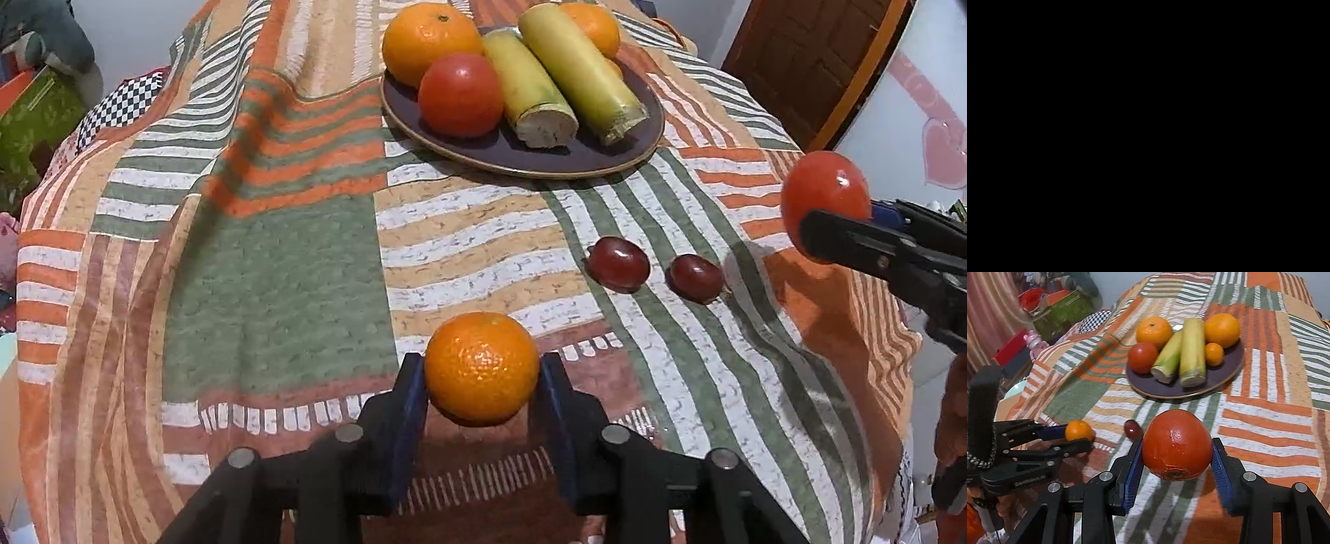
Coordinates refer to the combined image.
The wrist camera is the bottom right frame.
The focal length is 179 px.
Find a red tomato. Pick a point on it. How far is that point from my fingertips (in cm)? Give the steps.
Where the fingertips would meet: pixel (1176, 448), depth ≈ 12.9 cm
Red tomato: pixel (1177, 445), depth ≈ 9.2 cm
Ahead = object depth - fingertip depth = 9.2 - 12.9 = -3.7 cm
Right of the fingertips ≈ 0.0 cm
Down from the fingertips ≈ -1.3 cm
Distance = √(ahead² + right² + down²) = √((-3.7)² + 0.0² + (-1.3)²) = 3.9 cm
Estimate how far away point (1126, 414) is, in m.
0.228
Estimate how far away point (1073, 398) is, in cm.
28.3
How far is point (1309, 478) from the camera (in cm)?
12.0
